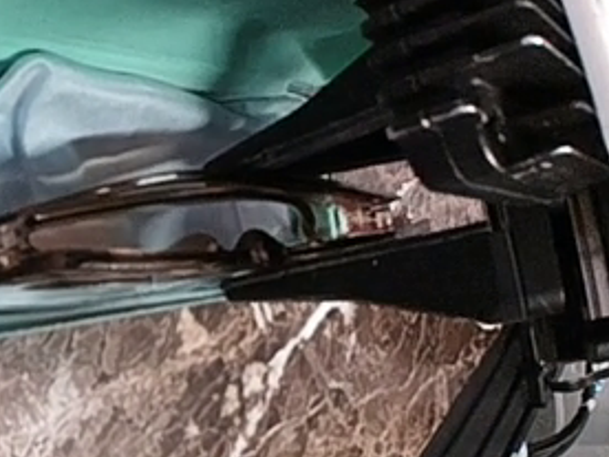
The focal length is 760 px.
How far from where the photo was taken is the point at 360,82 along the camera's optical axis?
0.181 meters

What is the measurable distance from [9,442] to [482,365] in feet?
1.023

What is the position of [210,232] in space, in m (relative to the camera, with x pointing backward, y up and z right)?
(-0.207, -0.001, -0.026)

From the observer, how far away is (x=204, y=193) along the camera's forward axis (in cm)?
19.0

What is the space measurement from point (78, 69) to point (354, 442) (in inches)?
7.51

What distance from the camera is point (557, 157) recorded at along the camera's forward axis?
3.98 inches

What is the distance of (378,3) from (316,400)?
0.204 m

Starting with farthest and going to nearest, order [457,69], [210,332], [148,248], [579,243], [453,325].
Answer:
[453,325]
[210,332]
[148,248]
[579,243]
[457,69]

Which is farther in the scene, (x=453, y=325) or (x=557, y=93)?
(x=453, y=325)

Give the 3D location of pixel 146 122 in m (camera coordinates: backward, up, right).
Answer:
(-0.202, 0.029, -0.043)

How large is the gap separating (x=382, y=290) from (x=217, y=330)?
0.078 meters

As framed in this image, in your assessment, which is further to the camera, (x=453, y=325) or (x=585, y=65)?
(x=453, y=325)

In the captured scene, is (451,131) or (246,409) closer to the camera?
(451,131)

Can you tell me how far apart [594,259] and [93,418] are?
132 millimetres

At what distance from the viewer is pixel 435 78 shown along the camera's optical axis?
0.318 ft

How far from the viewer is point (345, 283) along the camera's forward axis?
182 millimetres

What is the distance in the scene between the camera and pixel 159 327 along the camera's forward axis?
216 millimetres

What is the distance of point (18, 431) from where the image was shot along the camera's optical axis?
0.561 feet

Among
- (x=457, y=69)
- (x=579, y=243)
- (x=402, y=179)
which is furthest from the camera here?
(x=402, y=179)

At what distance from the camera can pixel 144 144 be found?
0.671 ft

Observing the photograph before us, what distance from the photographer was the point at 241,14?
181mm

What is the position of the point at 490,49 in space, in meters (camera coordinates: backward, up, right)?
(-0.093, 0.023, 0.024)

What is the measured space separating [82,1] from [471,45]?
3.72 inches
